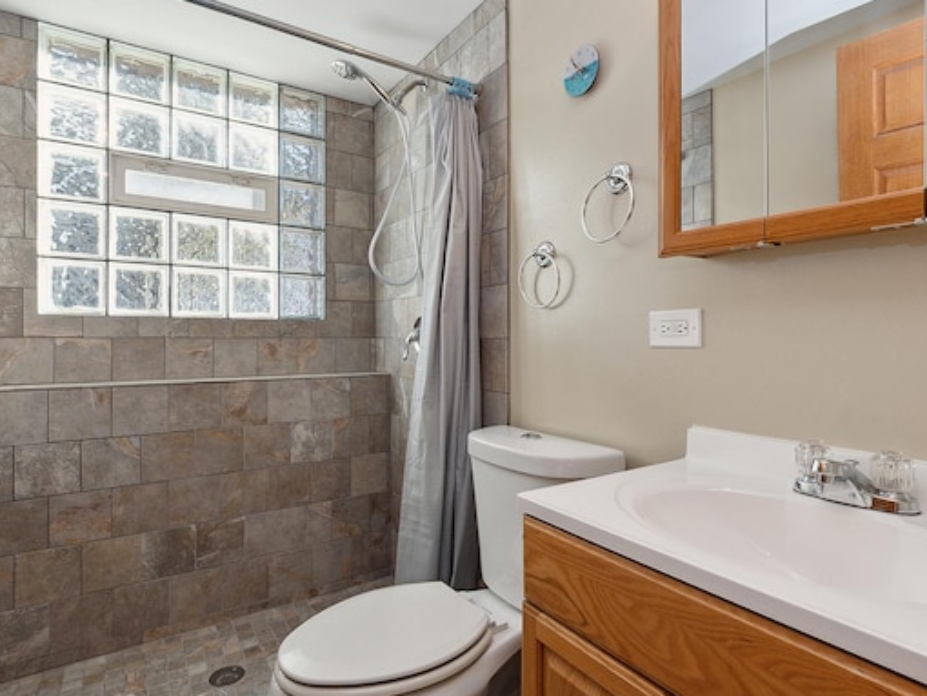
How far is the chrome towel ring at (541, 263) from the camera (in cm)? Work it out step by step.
Edges: (544, 241), (544, 310)
Real size: about 21.6 cm
Size in pixels = 310 - 241 = 69 px
Focal length: about 550 px
Distance = focal length * real size / size in pixels = 550 * 21.6 / 69 = 172.2 cm
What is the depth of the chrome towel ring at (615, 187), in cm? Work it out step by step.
Edges: (623, 163), (596, 243)
Real size: about 22.5 cm
Size in pixels = sqrt((623 - 596)^2 + (243 - 163)^2) = 84 px
Distance = focal length * real size / size in pixels = 550 * 22.5 / 84 = 147.3 cm
